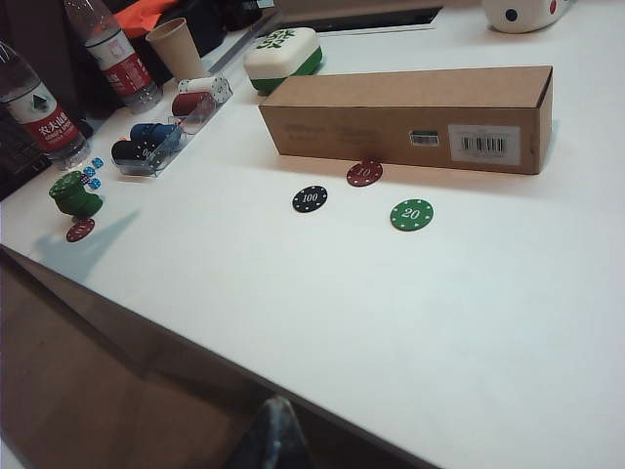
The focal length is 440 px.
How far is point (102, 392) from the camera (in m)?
1.26
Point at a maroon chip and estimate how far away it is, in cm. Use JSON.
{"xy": [363, 173], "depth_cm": 46.2}
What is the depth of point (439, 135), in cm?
40.6
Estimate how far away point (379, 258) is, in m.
0.38
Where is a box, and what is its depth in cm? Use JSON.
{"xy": [410, 117], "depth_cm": 40.9}
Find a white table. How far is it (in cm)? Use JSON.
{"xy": [469, 323], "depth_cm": 31.1}
